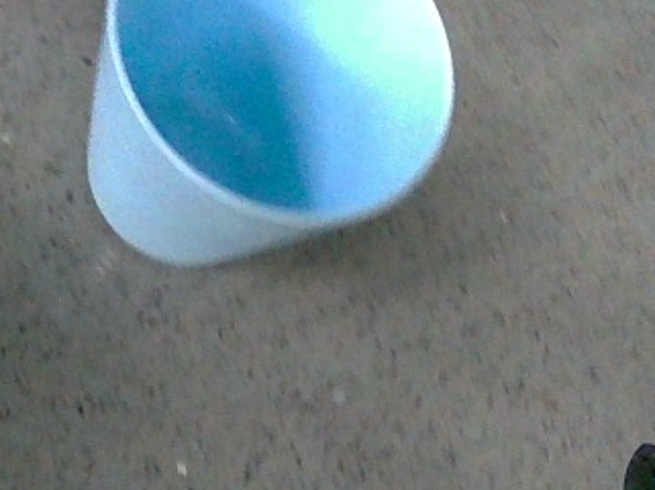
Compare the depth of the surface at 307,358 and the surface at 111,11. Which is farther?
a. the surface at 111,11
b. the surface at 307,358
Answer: b.
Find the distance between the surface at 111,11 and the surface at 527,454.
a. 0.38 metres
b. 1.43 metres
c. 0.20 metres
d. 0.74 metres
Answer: c.
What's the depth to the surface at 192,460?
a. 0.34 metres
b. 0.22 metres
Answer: b.
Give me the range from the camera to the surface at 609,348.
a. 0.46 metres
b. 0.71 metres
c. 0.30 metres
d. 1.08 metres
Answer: c.
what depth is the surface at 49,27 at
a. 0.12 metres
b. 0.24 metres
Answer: b.
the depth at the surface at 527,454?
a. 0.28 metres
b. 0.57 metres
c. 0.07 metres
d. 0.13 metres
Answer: a.
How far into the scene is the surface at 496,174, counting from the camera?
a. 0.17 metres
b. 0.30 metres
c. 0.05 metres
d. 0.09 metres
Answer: b.
